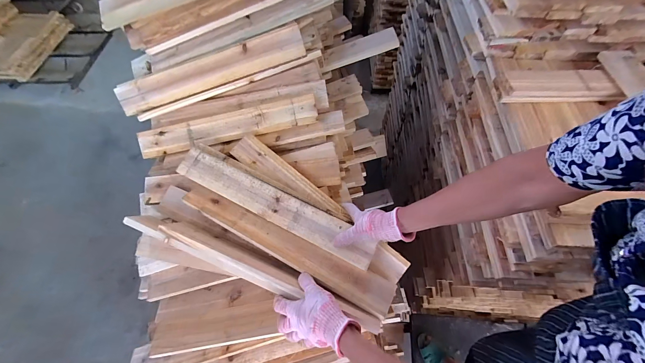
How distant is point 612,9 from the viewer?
0.575 m

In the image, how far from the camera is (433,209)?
1.533ft

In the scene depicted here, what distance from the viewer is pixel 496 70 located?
2.177 ft

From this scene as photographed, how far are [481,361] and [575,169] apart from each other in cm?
57.7

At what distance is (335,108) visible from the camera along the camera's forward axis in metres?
0.789

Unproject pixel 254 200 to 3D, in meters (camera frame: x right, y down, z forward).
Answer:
(-0.151, 0.042, 0.610)

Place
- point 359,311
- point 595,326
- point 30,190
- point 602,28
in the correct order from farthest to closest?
1. point 30,190
2. point 602,28
3. point 359,311
4. point 595,326

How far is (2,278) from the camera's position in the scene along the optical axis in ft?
5.923

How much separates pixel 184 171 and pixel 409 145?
1.084 metres

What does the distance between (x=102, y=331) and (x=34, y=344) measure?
0.426m

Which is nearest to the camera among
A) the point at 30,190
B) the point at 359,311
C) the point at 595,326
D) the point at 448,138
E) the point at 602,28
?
the point at 595,326

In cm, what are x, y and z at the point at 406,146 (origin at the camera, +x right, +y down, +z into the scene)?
(45.2, -18.8, 148.1)

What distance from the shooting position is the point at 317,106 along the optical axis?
2.345 ft

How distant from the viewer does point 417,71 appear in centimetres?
127.1

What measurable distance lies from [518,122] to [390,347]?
1086 millimetres

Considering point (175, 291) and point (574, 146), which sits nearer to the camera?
point (574, 146)

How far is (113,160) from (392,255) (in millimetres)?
2539

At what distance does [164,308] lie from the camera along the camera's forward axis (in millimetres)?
646

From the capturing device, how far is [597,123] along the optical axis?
28.0 cm

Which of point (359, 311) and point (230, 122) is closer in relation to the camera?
point (359, 311)

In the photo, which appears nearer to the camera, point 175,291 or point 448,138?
point 175,291

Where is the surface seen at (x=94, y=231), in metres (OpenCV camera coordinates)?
(-1.687, 0.371, 2.031)

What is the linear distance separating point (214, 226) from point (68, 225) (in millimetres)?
2111
